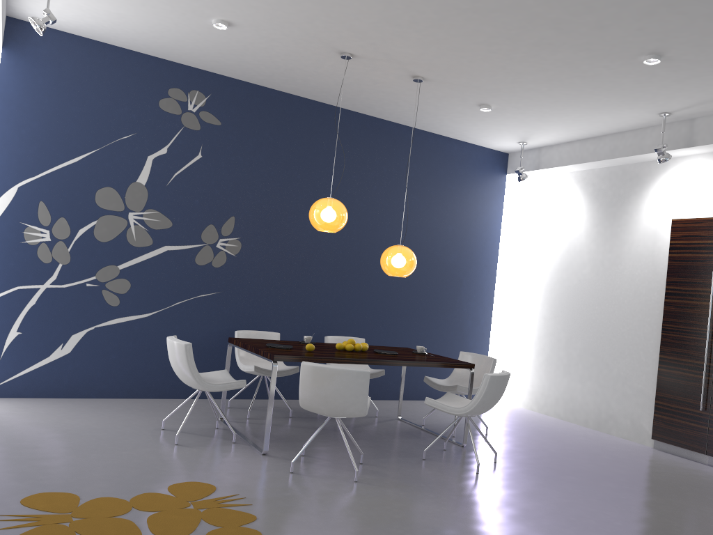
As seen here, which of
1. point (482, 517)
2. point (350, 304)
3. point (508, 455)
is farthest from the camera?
point (350, 304)

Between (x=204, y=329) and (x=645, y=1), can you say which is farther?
(x=204, y=329)

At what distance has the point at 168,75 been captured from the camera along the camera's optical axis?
21.0 ft

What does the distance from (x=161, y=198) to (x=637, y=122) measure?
17.0 ft

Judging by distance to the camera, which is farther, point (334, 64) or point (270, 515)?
point (334, 64)

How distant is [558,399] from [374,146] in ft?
13.0

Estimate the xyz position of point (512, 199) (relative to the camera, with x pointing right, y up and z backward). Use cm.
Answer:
(227, 99, -902)

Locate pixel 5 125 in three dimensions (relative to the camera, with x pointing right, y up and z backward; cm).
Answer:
(-323, 130, -568)

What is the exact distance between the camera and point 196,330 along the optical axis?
660cm

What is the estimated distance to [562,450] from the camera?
6.11 metres

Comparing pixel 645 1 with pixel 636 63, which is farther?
pixel 636 63

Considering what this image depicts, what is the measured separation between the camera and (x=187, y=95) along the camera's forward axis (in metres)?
6.49

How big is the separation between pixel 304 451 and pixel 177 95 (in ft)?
12.7

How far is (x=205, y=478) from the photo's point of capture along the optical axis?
13.5 ft

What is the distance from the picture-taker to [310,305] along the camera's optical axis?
286 inches

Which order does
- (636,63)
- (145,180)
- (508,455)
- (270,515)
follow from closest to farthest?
(270,515)
(636,63)
(508,455)
(145,180)

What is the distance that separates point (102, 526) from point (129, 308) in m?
3.35

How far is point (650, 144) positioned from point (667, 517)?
13.5 feet

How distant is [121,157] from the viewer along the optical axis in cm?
619

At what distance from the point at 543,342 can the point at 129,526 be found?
6198 millimetres

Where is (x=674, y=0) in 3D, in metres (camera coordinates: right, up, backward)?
(2.11, 1.77, -4.10)

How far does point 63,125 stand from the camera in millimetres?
5919

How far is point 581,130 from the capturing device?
7.26 m
